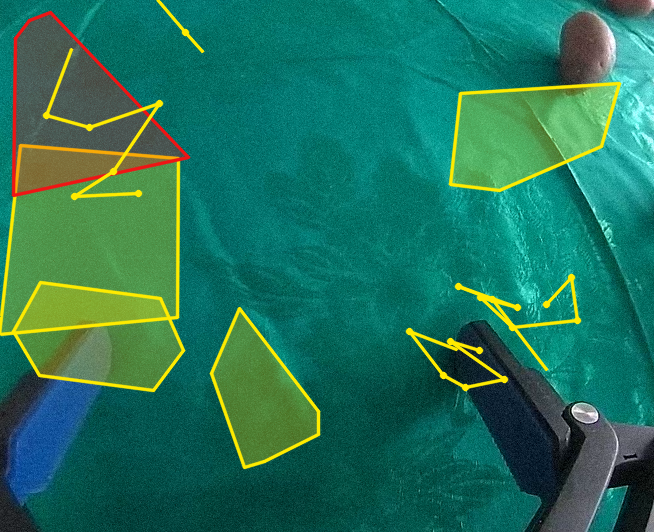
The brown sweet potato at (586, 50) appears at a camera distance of 6.8 in.
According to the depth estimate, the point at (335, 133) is 6.2 in from the camera.
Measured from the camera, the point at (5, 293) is 4.3 in away.
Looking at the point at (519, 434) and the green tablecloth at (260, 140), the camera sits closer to the point at (519, 434).
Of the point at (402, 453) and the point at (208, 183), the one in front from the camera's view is the point at (402, 453).
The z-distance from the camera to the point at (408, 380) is 4.5 in.
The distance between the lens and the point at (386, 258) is 5.2 in.
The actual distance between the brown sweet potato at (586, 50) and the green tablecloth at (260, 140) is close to 7.4 in.
